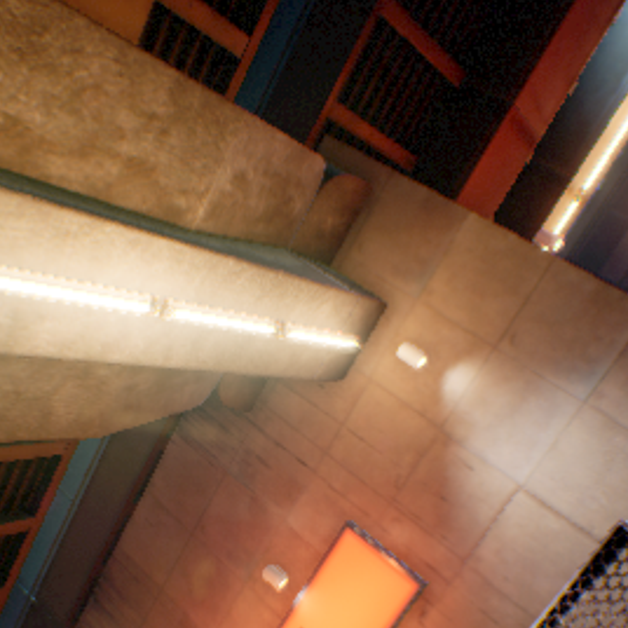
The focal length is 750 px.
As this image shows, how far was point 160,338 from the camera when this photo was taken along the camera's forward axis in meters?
8.61

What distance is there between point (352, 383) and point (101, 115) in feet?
22.3

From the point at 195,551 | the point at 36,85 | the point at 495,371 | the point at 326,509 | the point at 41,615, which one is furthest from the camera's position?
the point at 41,615

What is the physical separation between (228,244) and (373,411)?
171 inches

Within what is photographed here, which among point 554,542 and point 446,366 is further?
point 446,366

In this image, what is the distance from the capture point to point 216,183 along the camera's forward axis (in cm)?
910

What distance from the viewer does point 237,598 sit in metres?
13.4

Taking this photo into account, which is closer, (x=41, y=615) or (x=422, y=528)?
(x=422, y=528)

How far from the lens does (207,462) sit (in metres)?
14.2

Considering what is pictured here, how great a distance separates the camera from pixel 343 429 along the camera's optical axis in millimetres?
12852

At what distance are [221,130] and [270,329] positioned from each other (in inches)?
103

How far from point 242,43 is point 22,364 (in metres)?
6.07

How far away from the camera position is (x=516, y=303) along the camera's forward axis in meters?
11.8

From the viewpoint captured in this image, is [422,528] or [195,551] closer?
[422,528]

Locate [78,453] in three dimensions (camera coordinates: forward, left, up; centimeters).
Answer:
(1593, 523, -310)

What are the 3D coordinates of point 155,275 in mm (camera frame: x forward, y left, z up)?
(8052, 1694, 357)

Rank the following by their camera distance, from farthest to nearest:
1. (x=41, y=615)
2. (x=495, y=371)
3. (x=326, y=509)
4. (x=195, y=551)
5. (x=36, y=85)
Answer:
(x=41, y=615)
(x=195, y=551)
(x=326, y=509)
(x=495, y=371)
(x=36, y=85)

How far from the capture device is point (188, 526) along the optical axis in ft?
46.6

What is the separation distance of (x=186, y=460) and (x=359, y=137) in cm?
690

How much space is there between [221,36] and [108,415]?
216 inches

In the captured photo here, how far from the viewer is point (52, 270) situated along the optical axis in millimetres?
6930

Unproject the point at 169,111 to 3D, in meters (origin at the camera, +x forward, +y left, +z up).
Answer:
(8.03, 1.49, 1.96)

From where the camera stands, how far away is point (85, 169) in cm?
752
